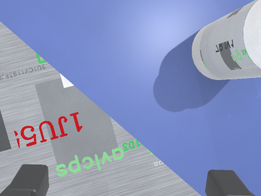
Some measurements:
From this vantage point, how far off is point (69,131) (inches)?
Point (69,131) lies at roughly 8.1in from the camera.
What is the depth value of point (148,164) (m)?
In this image, the depth of point (148,164) is roughly 0.219m.
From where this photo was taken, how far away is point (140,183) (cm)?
In camera coordinates, point (140,183) has a depth of 21.8cm.
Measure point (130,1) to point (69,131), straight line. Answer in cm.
Measured in 3D, the distance from point (130,1) to point (69,131) is 11.1cm.
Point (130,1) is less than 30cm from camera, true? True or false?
True.
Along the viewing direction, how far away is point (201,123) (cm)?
The camera is separated from point (201,123) by 22.5cm.
